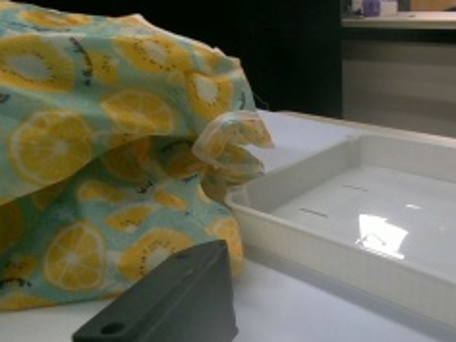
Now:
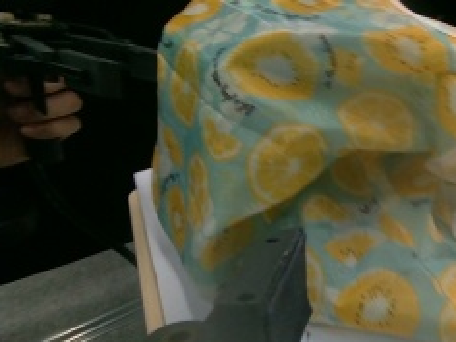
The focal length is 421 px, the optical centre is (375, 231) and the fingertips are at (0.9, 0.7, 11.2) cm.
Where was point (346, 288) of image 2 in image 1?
[128, 249]
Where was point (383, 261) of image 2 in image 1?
[160, 223]
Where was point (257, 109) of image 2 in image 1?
[12, 97]
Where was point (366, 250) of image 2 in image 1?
[143, 217]
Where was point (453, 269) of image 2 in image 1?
[222, 220]
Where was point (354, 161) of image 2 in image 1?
[126, 154]
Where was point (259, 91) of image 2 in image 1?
[13, 84]
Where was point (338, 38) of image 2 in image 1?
[88, 41]
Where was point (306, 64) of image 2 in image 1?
[61, 64]
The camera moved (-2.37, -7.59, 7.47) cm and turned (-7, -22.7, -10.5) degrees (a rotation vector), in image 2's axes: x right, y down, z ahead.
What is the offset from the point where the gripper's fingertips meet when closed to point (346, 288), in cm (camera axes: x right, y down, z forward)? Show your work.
Same point in image 1: (128, 249)
Lens distortion: small
With the camera's turn undone = (128, 249) rotated by (7, 22.7, 10.5) degrees = (322, 172)
Parallax in y = 172 − 288 = -116 px
Pixels from centre = 172 − 231 = -59 px
Depth = (focal length × move down − pixels from centre × move ahead) ÷ parallax = (421 × (-7.59) − (-59) × 7.47) ÷ (-116) = (-3195.39 − (-440.73)) ÷ (-116) = -2754.66 ÷ (-116) = 23.7 cm
Right of the camera = (x − centre x) × depth ÷ focal length = (346 − 375) × 23.7 ÷ 421 = -1.6 cm
Down from the camera = (y − centre y) × depth ÷ focal length = (288 − 231) × 23.7 ÷ 421 = 3.2 cm
From the fingertips = (right, down, depth) − fingertips = (-1.6, 3.2, 23.7) − (0.9, 0.7, 11.2) = (-2.5, 2.5, 12.5) cm
Would closing now pinch that exact spot? no
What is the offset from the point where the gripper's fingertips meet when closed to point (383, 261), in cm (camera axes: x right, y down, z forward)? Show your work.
Same point in image 1: (160, 223)
Lens distortion: small
With the camera's turn undone = (160, 223) rotated by (7, 22.7, 10.5) degrees = (350, 153)
Parallax in y = 153 − 261 = -108 px
Pixels from centre = 153 − 231 = -78 px
Depth = (focal length × move down − pixels from centre × move ahead) ÷ parallax = (421 × (-7.59) − (-78) × 7.47) ÷ (-108) = (-3195.39 − (-582.66)) ÷ (-108) = -2612.73 ÷ (-108) = 24.2 cm
Right of the camera = (x − centre x) × depth ÷ focal length = (383 − 375) × 24.2 ÷ 421 = 0.5 cm
Down from the camera = (y − centre y) × depth ÷ focal length = (261 − 231) × 24.2 ÷ 421 = 1.7 cm
From the fingertips = (right, down, depth) − fingertips = (0.5, 1.7, 24.2) − (0.9, 0.7, 11.2) = (-0.4, 1.0, 13.0) cm
Would closing now pinch that exact spot? no
